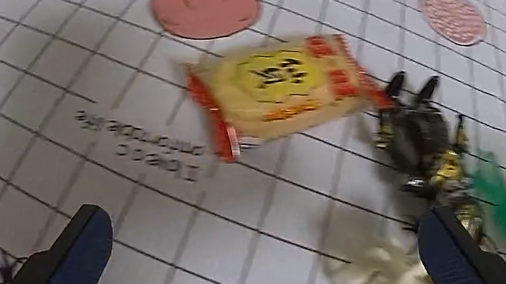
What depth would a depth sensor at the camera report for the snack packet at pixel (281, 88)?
roughly 18.7 cm

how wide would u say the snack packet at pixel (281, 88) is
roughly 4.4 cm

